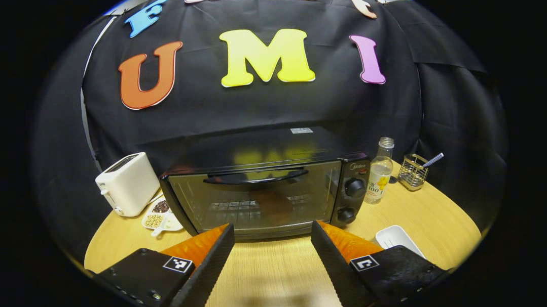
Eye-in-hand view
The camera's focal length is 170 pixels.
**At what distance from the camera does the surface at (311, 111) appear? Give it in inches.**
22.2 inches

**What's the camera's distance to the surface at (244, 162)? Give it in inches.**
8.7 inches

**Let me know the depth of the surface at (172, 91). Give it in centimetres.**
44.9 centimetres

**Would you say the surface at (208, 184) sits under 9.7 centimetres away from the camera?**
no

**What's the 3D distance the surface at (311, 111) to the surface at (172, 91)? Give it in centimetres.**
51.5 centimetres

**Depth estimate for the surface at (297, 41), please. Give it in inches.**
18.7 inches

